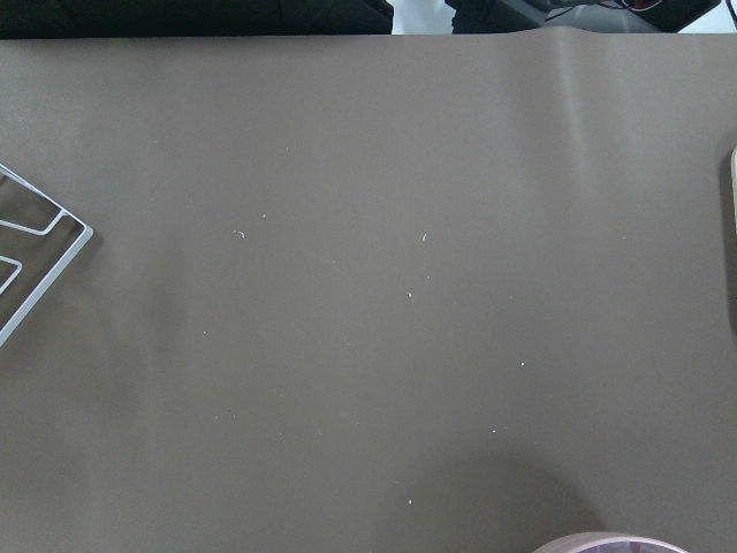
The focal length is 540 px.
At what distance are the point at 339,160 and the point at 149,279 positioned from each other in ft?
0.647

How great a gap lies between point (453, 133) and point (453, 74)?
59 millimetres

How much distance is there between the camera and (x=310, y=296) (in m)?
0.470

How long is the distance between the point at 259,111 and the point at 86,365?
268 millimetres

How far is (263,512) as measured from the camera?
44.1 centimetres

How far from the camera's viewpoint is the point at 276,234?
18.75 inches

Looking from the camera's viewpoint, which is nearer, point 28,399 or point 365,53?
point 28,399

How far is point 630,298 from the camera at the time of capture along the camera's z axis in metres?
0.495

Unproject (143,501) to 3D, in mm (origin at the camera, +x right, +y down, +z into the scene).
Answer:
(-183, 180, 434)

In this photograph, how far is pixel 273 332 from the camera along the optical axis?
1.520ft

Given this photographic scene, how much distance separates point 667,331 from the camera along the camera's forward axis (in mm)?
493

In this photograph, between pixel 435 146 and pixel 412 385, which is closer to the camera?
pixel 412 385

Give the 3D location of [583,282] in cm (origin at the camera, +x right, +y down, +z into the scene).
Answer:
(19.7, 0.3, 49.3)

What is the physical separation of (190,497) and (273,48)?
403 millimetres

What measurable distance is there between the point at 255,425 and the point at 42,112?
336 mm

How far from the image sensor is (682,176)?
517 mm

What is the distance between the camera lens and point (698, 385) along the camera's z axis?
1.600ft

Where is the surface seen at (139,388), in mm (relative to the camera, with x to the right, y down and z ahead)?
(-191, 91, 447)

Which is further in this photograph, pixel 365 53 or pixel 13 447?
pixel 365 53

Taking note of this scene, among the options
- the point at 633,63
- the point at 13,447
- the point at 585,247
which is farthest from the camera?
the point at 633,63

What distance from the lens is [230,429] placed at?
0.448m

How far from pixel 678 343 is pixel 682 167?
171 mm

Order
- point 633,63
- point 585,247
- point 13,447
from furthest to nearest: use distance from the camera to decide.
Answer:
point 633,63, point 585,247, point 13,447
